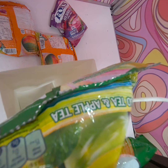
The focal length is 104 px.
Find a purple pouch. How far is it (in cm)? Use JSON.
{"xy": [68, 22], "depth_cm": 39.1}
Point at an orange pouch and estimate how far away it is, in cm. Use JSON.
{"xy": [13, 28], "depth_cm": 30.2}
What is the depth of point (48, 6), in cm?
40.4
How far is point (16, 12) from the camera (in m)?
0.307
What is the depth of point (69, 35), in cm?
40.1
